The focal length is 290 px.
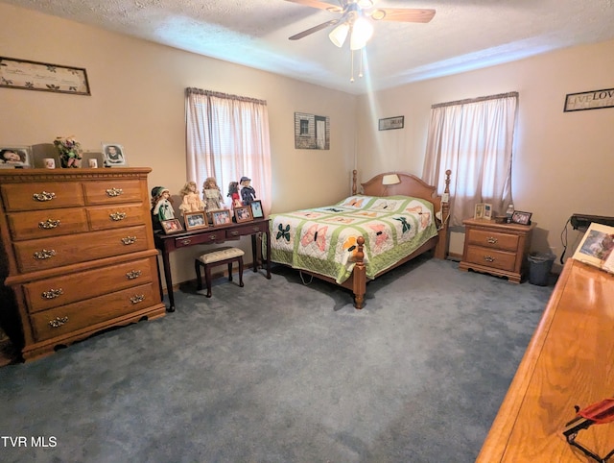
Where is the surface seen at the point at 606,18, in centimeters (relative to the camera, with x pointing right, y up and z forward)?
(243, 173, 239)

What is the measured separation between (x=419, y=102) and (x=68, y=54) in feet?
13.3

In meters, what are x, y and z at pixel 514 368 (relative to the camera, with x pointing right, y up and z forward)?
(1.35, -0.89, 1.92)

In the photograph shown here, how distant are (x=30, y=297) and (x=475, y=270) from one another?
14.1 feet

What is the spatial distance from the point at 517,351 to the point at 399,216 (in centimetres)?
187

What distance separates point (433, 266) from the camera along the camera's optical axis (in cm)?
389

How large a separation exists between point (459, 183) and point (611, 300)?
9.65 feet

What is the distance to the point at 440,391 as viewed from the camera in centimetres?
176

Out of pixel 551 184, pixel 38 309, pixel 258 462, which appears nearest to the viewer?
pixel 258 462

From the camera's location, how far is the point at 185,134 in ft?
10.2

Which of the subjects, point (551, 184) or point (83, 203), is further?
point (551, 184)

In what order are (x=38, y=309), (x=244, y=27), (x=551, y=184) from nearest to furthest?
1. (x=38, y=309)
2. (x=244, y=27)
3. (x=551, y=184)

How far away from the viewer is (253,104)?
3553 mm

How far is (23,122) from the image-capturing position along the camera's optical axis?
2.28 metres

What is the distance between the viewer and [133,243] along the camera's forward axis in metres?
2.47

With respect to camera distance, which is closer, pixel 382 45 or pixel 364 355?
pixel 364 355

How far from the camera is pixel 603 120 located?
2.99 meters

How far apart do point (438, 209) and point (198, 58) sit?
349 centimetres

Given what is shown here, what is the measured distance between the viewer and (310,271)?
317cm

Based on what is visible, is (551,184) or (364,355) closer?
(364,355)

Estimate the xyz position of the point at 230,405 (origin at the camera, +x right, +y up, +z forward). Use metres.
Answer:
(-0.43, -0.99, 1.68)

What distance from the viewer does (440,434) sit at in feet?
4.85

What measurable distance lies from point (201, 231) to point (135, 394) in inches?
57.7
